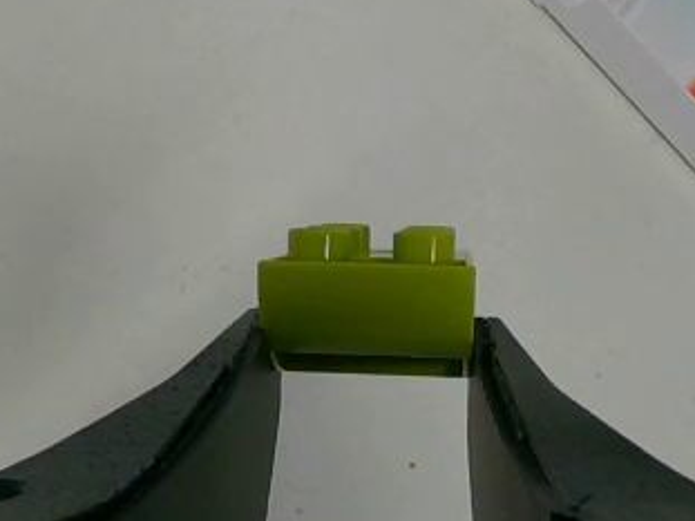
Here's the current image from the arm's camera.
1. The surface at (445, 59) is it farther from camera than the surface at (267, 396)?
(1) No (2) Yes
(2) Yes
2. Work out which of the surface at (575, 222) and the surface at (376, 302) is closer to the camera.
(1) the surface at (575, 222) (2) the surface at (376, 302)
(2) the surface at (376, 302)
3. Need depth of the surface at (177, 70) from the camera.
(1) 0.14 meters (2) 0.43 meters (3) 0.25 meters
(2) 0.43 meters
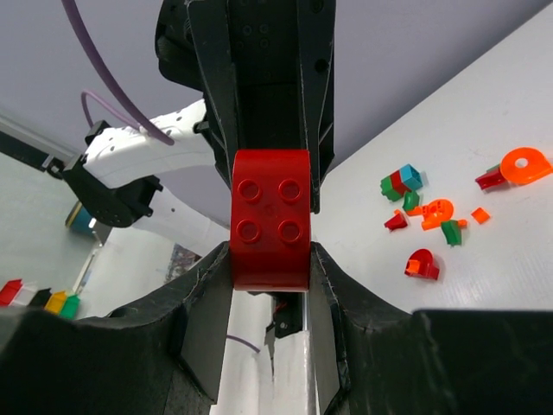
4. The surface at (498, 69) is it farther from camera than the surface at (166, 385)?
(1) Yes (2) No
(1) Yes
5. Work out which of the surface at (500, 42) and the surface at (62, 88) is closer to the camera.
(1) the surface at (62, 88) (2) the surface at (500, 42)
(2) the surface at (500, 42)
6. Need depth of the surface at (85, 220) from the camera.
(1) 1.30 meters (2) 2.59 meters (3) 5.17 meters
(2) 2.59 meters
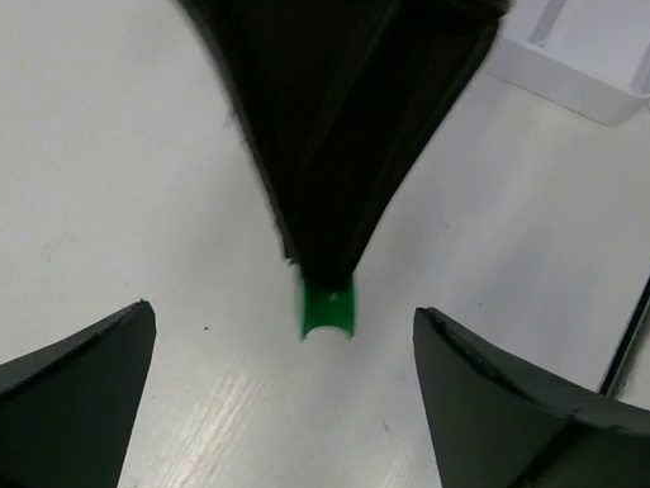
7. The surface at (347, 275) is it farther from camera than the surface at (103, 454)?
(1) No (2) Yes
(2) Yes
8. Work out which of the surface at (185, 216) and the surface at (109, 412) is closer to the camera.
(1) the surface at (185, 216) (2) the surface at (109, 412)
(2) the surface at (109, 412)
9. Need depth of the surface at (439, 193) from the camera.
(1) 0.36 meters (2) 0.56 meters (3) 0.24 meters
(1) 0.36 meters
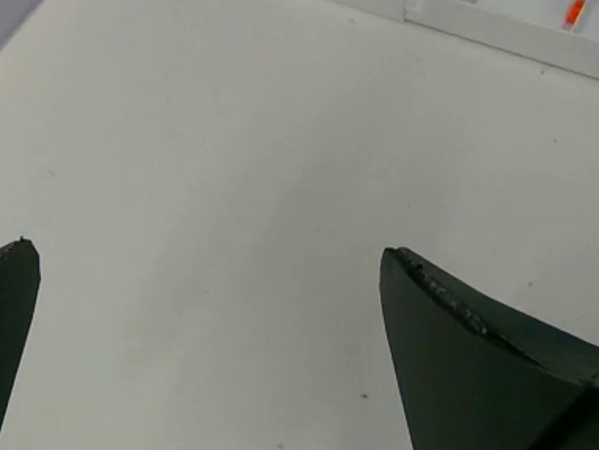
10. The surface at (445, 318) is it farther from camera than the surface at (343, 165)?
(1) No (2) Yes
(1) No
11. Work out which of the surface at (87, 114) and the surface at (107, 351) is closer to the camera.
(1) the surface at (107, 351) (2) the surface at (87, 114)
(1) the surface at (107, 351)
12. Need depth of the surface at (379, 326) from the camera.
(1) 0.80 meters (2) 0.40 meters
(2) 0.40 meters
